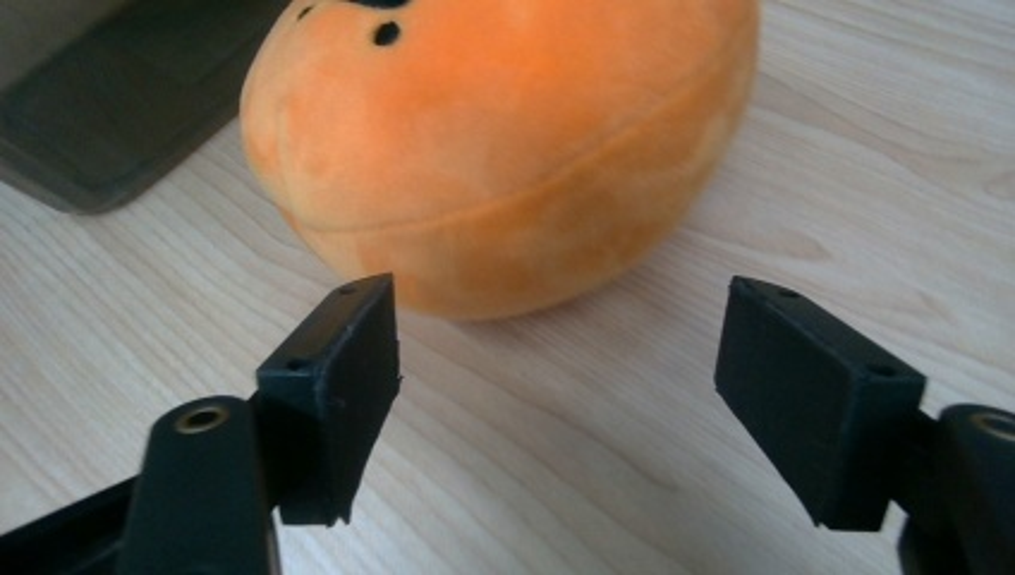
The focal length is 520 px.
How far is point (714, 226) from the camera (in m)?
0.18
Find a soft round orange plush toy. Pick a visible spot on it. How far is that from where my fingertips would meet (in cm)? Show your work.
Where the fingertips would meet: at (547, 317), depth ≈ 11.2 cm
Soft round orange plush toy: at (487, 137), depth ≈ 10.1 cm
Forward = object depth − fingertip depth = 10.1 − 11.2 = -1.1 cm
Right of the fingertips ≈ -1.3 cm
Down from the fingertips ≈ -3.5 cm
Total distance = √(forward² + right² + down²) = √((-1.1)² + (-1.3)² + (-3.5)²) = 3.9 cm
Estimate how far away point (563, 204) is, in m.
0.11
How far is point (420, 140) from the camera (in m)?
0.10
